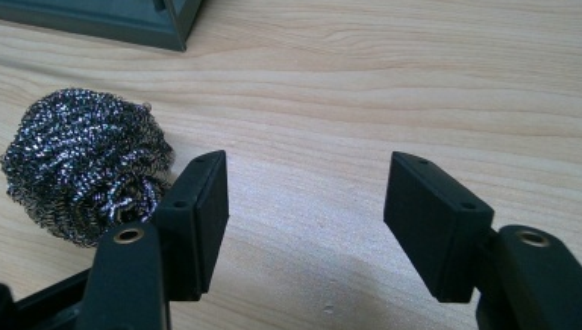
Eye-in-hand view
Find the distance between point (456,8) and the camera. (in m) Tell me briefly. Point (456,8) lies at roughly 0.218 metres from the camera.
Could you estimate how far point (558,209) is from the camera? (in m) Use a full sentence. The distance between the camera and point (558,209) comes out to 0.136 metres.
which is nearer, point (319,43) or point (409,180)
Use a full sentence. Point (319,43) and point (409,180) differ in depth, and the closer of them is point (409,180).
point (159,52) or point (458,99) nearer to camera
Use a full sentence. Weighing point (159,52) against point (458,99) for camera distance, the nearer is point (458,99).
what depth is point (511,17) at
(in m) Tell me briefly. Point (511,17) has a depth from the camera of 0.210 metres.
In three-dimensional space, how far apart are point (319,43) and point (456,8)? (in m) Use a full sentence. In the real scene, point (319,43) and point (456,8) are separated by 0.097 metres, point to point.
